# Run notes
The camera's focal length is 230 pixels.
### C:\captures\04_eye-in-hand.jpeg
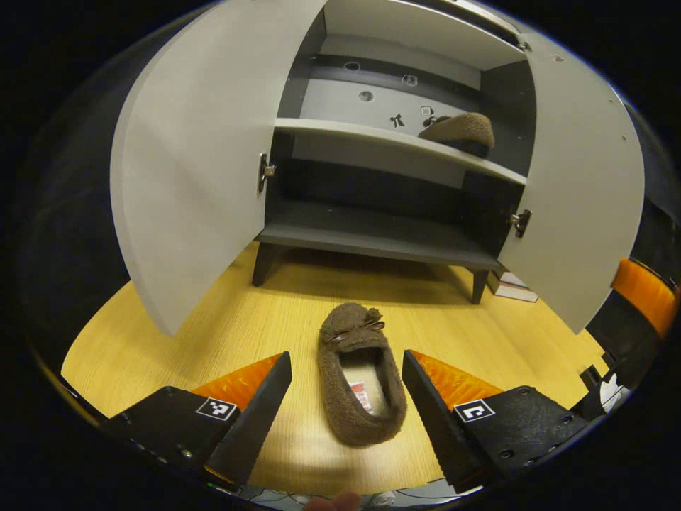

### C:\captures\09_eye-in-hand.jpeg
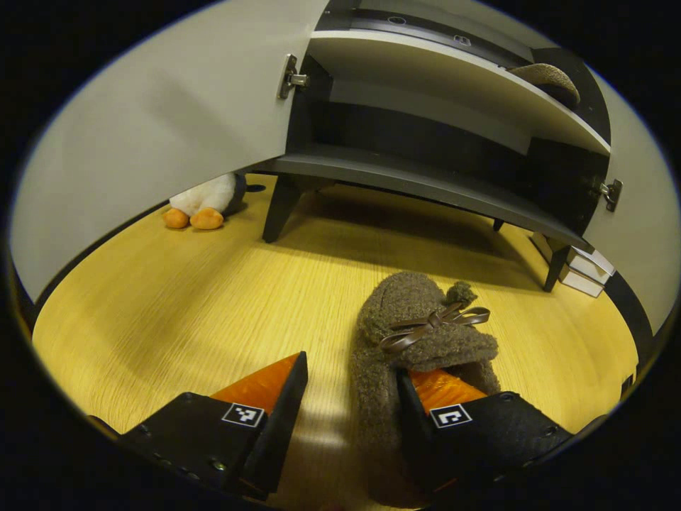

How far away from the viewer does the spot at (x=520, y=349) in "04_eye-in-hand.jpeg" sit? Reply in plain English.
Approximately 0.314 m.

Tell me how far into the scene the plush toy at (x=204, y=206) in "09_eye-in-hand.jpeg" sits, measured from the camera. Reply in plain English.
0.305 m from the camera.

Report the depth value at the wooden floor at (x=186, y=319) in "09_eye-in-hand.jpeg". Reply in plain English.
Roughly 0.176 m.

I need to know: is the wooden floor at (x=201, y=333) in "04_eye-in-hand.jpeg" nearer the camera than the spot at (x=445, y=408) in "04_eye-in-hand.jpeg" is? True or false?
false

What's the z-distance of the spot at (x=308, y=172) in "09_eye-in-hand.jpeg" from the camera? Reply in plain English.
0.225 m, roughly.

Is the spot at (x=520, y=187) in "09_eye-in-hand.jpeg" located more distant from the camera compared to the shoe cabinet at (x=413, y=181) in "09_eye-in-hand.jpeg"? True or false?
true

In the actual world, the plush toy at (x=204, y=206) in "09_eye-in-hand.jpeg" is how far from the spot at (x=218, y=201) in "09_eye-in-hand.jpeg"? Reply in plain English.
Close to 0.024 m.

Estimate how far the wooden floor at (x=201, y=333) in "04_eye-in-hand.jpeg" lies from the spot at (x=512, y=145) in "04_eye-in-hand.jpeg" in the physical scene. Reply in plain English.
Just about 0.740 m.

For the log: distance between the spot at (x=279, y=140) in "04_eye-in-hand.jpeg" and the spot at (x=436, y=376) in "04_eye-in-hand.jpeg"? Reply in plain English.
approx 0.424 m

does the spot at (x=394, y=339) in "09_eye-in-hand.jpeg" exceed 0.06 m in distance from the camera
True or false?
true

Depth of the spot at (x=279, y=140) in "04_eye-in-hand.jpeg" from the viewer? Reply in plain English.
0.344 m from the camera.

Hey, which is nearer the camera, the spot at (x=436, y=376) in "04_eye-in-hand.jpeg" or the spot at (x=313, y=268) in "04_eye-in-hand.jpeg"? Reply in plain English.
That's the spot at (x=436, y=376) in "04_eye-in-hand.jpeg".

